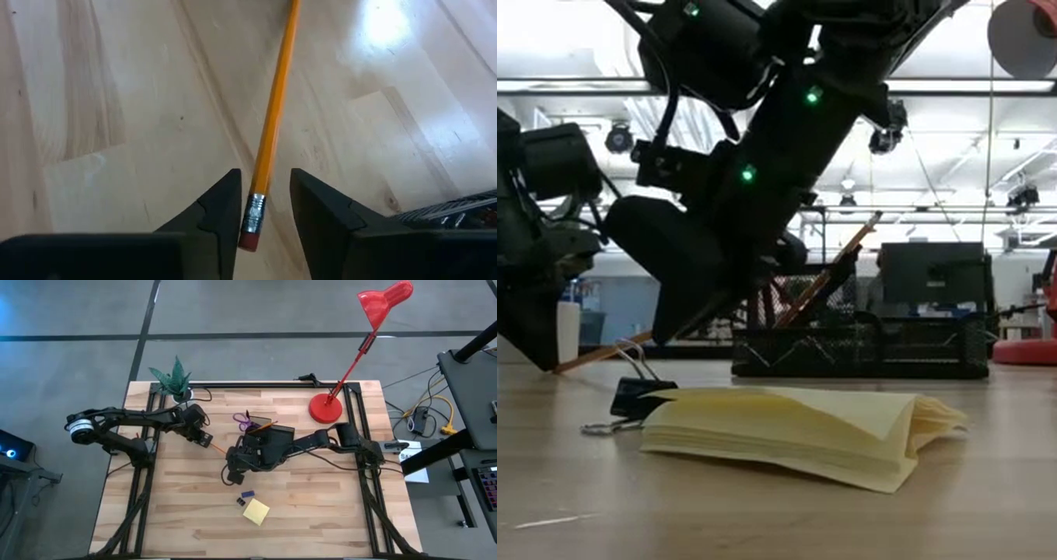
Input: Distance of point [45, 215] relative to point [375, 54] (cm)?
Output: 23
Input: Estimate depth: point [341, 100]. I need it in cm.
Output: 17
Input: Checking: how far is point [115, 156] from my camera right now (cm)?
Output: 14
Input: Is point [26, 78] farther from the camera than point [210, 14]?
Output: no
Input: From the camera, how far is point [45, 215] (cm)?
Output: 12
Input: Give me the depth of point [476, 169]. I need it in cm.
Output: 17
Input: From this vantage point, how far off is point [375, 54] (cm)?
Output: 19
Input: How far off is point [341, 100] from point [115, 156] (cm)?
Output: 14
